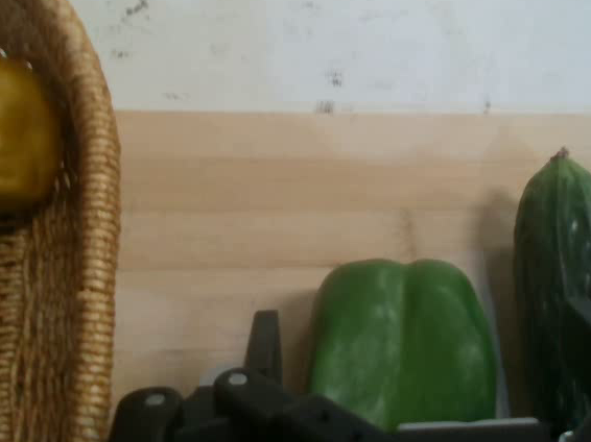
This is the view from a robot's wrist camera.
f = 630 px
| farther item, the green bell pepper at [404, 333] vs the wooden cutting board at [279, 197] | The wooden cutting board. |
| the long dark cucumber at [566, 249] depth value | 23.1 centimetres. |
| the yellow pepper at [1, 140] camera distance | 20.2 centimetres. |
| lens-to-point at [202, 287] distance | 25.4 centimetres. |
